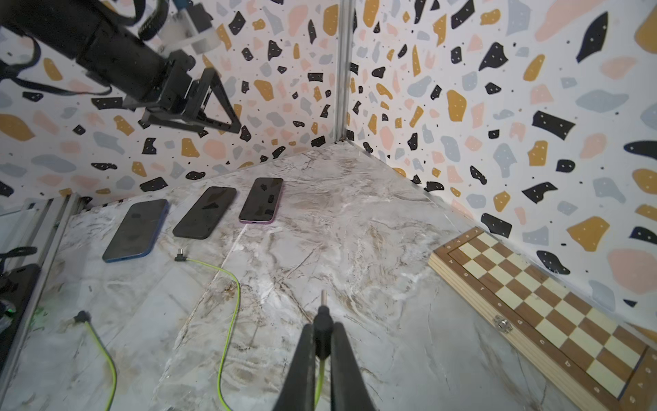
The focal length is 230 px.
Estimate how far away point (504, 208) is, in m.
0.45
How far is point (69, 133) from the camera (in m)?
0.48
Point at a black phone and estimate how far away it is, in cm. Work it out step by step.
Position in the image: (199, 221)
Edges: (187, 237), (228, 187)
Span in the image = sqrt((228 - 187)**2 + (237 - 187)**2) = 65 px
True span ~ 14.2 cm
Depth = focal length * true span / span in the image = 230 * 14.2 / 65 = 50.2 cm
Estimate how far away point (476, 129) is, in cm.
45.4
